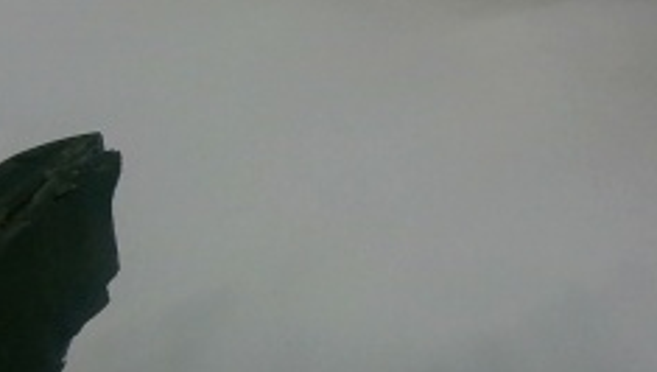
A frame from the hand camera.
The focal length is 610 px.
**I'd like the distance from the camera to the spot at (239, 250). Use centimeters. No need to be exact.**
19 centimeters

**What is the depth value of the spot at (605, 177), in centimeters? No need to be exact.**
21 centimeters

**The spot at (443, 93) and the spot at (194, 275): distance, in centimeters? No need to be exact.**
12 centimeters

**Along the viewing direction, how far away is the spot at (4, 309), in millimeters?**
67 millimeters

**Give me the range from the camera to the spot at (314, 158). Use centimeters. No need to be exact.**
22 centimeters

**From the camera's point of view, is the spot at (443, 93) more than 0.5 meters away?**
no

